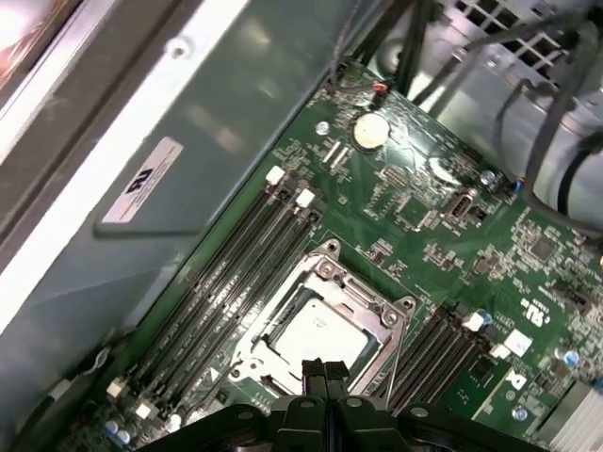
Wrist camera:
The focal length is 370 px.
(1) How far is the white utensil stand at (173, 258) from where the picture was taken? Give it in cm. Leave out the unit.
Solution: not found
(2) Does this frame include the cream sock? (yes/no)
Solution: no
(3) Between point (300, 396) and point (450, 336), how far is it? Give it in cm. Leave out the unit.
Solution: 13.4
